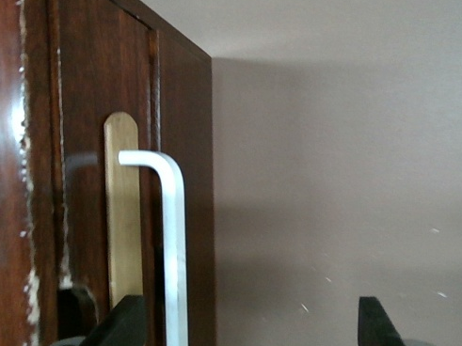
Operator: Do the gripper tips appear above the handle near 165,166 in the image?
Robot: No
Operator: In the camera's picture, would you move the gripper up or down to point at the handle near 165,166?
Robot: Up
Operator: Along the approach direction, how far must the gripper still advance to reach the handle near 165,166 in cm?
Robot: 2.8 cm
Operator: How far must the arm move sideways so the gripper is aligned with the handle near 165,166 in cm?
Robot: Left 4.5 cm
